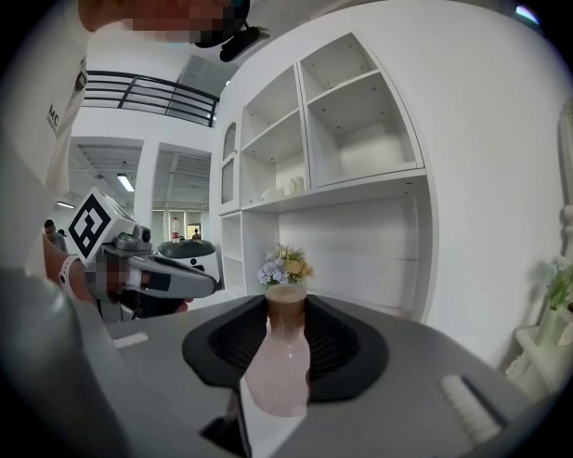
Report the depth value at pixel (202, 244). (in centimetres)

Roughly 97.7 centimetres

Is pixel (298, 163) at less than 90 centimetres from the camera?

Yes

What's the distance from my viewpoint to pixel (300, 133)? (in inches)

Roughly 18.8 inches

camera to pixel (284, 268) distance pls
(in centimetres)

Roughly 57.3 centimetres

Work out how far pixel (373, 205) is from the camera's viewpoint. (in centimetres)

Roughly 42.1 centimetres

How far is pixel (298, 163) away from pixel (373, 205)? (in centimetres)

Roughly 38.7 centimetres

